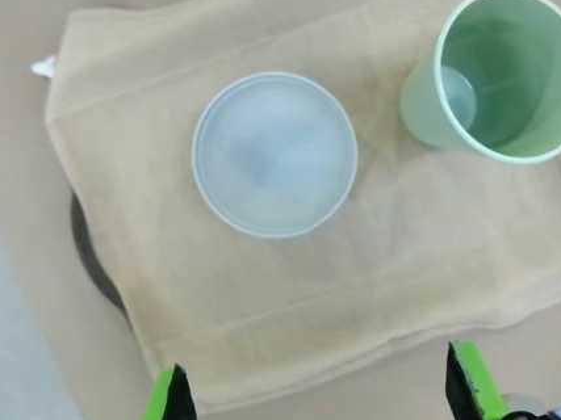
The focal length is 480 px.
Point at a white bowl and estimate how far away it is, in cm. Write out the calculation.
Location: (276, 155)
Opposite edges: (275, 72), (275, 238)
Apparent span = 238 − 72 = 166 px
Real span ≈ 12.2 cm
Depth = focal length × real span / apparent span = 480 × 12.2 / 166 = 35.3 cm
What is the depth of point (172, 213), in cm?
36.8
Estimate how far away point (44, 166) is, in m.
0.368
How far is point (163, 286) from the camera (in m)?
0.375
